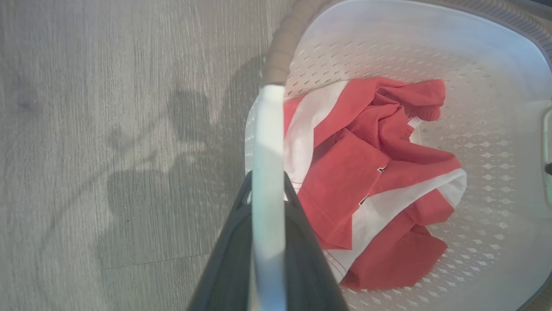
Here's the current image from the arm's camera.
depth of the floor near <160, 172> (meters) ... 0.215
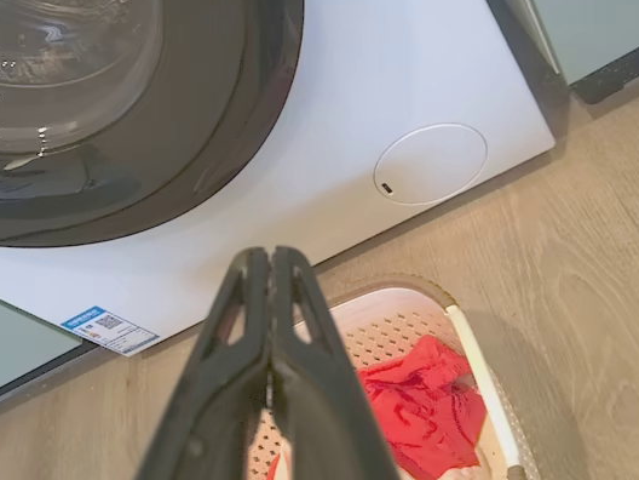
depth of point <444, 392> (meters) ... 0.550
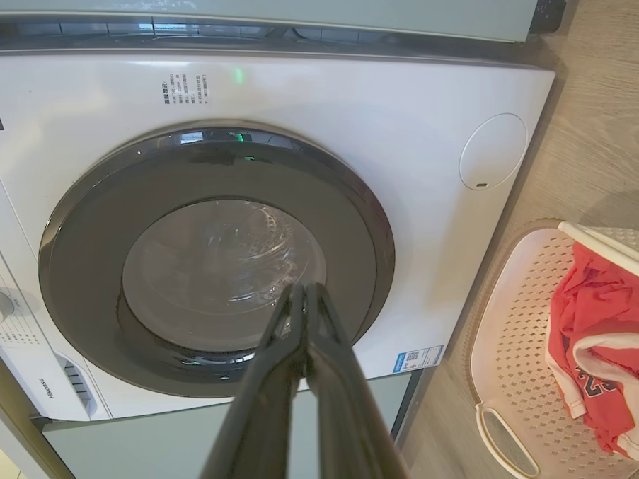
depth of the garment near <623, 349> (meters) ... 0.365
